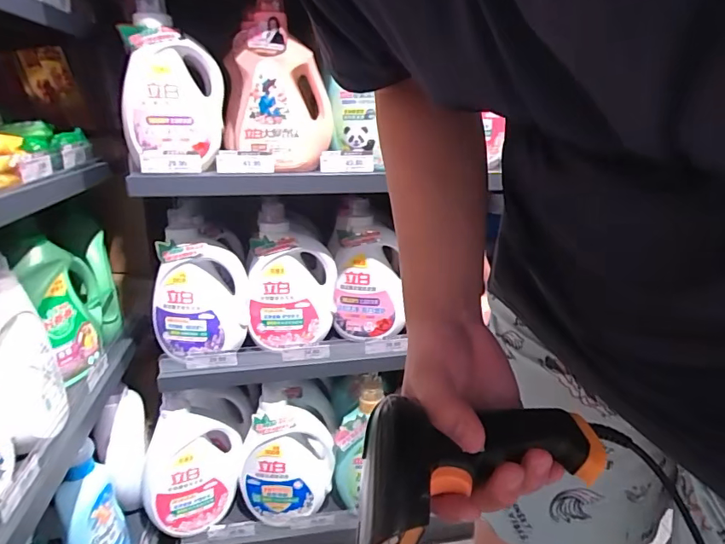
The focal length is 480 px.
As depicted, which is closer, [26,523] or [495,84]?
[495,84]

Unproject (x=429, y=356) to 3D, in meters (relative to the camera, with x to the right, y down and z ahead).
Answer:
(0.044, 0.056, 0.319)

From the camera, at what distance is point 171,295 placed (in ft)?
3.135

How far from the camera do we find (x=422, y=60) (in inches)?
11.02

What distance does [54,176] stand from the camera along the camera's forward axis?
0.852m

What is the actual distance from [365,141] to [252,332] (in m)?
0.459

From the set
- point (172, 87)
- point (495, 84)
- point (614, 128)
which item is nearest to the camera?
point (614, 128)

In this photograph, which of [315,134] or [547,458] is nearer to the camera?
[547,458]

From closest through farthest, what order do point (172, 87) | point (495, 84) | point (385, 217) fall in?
point (495, 84) < point (172, 87) < point (385, 217)

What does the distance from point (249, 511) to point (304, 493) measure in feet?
0.461

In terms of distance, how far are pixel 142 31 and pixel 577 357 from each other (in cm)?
88.7

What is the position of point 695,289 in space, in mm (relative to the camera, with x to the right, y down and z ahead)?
(188, 10, 271)

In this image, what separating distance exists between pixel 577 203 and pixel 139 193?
78.2cm

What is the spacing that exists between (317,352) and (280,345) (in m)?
0.087

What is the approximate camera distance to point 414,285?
0.379 meters

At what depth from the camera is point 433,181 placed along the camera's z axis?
0.397m

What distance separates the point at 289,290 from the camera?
100.9 cm

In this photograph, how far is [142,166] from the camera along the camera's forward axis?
866mm

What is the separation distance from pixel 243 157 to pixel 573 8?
2.571 feet

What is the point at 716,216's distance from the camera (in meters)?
0.228

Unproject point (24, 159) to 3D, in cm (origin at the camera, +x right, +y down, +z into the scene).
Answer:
(-52.4, -17.4, 74.5)

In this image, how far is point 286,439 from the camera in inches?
41.32
